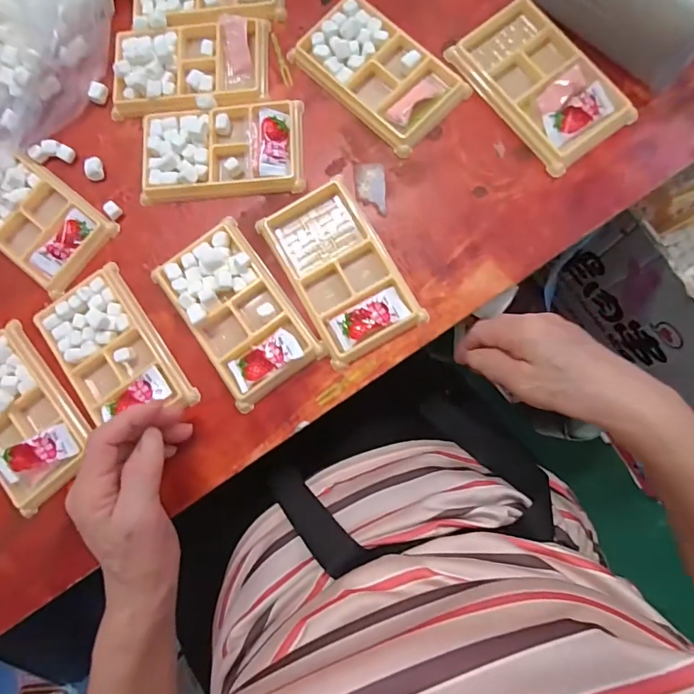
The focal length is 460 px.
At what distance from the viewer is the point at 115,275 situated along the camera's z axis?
379 mm

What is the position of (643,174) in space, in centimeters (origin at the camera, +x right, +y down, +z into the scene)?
(22.6, -13.2, 35.4)

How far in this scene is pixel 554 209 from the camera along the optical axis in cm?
35.7

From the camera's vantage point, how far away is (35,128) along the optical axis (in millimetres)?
400

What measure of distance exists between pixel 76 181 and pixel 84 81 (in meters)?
0.090

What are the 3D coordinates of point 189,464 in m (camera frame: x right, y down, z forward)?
(-0.121, 0.091, 0.357)

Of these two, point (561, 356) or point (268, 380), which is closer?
point (561, 356)

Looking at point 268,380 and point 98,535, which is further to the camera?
point 268,380

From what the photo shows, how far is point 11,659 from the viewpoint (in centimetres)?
48.3

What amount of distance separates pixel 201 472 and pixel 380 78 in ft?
1.136

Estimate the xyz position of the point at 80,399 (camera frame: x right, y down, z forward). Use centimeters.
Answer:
(-21.2, 4.1, 36.9)

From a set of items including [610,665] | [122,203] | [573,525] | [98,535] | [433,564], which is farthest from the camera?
[122,203]

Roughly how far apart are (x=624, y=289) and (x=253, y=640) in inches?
20.77

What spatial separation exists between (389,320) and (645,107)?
0.859ft

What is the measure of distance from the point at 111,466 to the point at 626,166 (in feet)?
1.405

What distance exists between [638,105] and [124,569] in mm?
496

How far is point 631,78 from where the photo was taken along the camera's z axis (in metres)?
0.363

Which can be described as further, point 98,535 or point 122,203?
point 122,203

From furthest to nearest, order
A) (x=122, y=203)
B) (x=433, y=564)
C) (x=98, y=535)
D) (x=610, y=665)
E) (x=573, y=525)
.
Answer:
1. (x=122, y=203)
2. (x=573, y=525)
3. (x=98, y=535)
4. (x=433, y=564)
5. (x=610, y=665)

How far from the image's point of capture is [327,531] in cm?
30.1

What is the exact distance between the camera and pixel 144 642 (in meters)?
0.296

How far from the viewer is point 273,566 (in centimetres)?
31.1

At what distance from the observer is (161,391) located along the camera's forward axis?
1.214 feet
